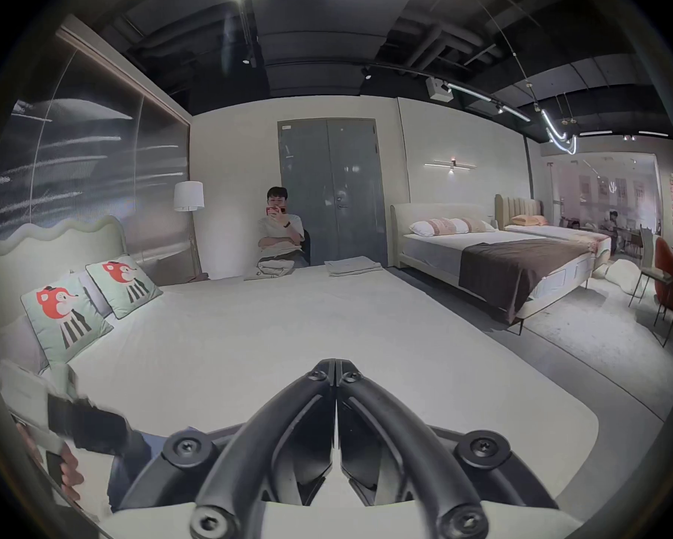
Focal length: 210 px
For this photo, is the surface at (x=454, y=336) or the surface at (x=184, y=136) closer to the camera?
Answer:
surface at (x=454, y=336)
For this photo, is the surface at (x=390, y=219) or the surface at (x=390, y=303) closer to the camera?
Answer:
surface at (x=390, y=303)
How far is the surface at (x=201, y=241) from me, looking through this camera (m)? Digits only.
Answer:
2.66
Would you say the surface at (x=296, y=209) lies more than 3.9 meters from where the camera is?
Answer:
no
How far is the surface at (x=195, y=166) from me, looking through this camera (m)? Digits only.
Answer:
2.42
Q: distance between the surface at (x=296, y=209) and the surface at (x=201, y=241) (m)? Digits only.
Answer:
1.48
